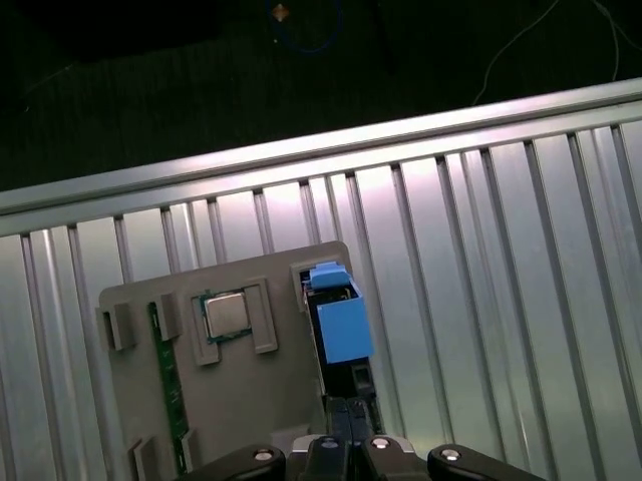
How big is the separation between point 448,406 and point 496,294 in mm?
101

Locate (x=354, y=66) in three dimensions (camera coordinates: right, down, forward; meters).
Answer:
(0.097, -0.521, 1.152)

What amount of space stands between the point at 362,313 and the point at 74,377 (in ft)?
0.90

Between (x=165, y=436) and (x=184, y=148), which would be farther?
(x=184, y=148)

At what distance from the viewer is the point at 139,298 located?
31.6cm

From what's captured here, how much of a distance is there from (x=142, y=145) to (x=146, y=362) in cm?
97.2

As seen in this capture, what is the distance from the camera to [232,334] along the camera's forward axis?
12.24 inches

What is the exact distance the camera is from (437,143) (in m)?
0.34

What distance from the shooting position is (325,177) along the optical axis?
336 mm

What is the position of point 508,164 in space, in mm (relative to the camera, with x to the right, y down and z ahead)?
(161, -69, 339)

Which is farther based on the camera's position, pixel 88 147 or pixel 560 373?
pixel 88 147

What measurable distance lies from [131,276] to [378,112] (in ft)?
3.19

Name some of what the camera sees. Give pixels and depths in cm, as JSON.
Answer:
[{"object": "processor chip", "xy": [224, 316], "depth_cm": 30.8}, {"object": "blue carrier", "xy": [341, 321], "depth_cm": 17.2}, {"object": "memory stick", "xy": [169, 396], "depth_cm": 29.2}]

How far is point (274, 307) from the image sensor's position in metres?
0.32

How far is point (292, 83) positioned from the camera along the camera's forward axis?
3.751 feet

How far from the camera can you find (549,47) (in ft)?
3.90

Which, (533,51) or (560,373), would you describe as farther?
(533,51)

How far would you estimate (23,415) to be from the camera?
1.039 feet
